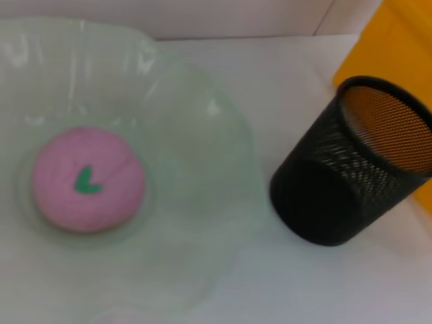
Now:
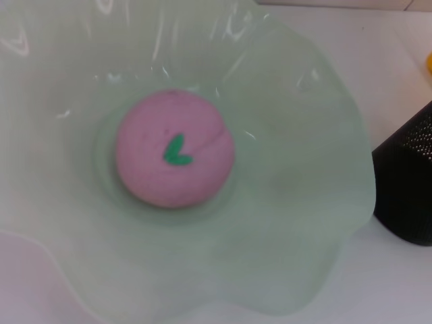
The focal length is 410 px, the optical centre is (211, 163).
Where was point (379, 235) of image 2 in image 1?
[288, 240]
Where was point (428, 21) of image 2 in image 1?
[336, 42]
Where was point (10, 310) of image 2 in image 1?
out of view
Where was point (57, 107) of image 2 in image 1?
out of view
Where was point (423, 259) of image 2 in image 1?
[329, 255]
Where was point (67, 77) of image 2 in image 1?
out of view
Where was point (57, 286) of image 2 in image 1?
out of view
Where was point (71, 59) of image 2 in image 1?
out of view
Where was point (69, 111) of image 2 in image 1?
out of view
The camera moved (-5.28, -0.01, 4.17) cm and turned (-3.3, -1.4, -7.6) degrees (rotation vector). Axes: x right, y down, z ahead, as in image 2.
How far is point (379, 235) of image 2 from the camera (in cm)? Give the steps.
Same point in image 1: (288, 240)
Lens distortion: small
Without the rotation = (288, 240) rotated by (3.3, 1.4, 7.6) degrees = (288, 226)
Shift in x = 288 − 379 = -91 px
Pixels from centre = 288 − 211 = 77 px
Depth = (focal length × move right − pixels from centre × move ahead) ÷ shift = (410 × (-5.28) − 77 × 4.17) ÷ (-91) = (-2164.8 − 321.09) ÷ (-91) = -2485.89 ÷ (-91) = 27.3 cm
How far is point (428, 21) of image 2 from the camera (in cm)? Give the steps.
Same point in image 1: (336, 42)
Lens distortion: small
Without the rotation = (336, 42) rotated by (3.3, 1.4, 7.6) degrees = (366, 34)
Shift in x = 366 − 428 = -62 px
Pixels from centre = 366 − 211 = 155 px
Depth = (focal length × move right − pixels from centre × move ahead) ÷ shift = (410 × (-5.28) − 155 × 4.17) ÷ (-62) = (-2164.8 − 646.35) ÷ (-62) = -2811.15 ÷ (-62) = 45.3 cm
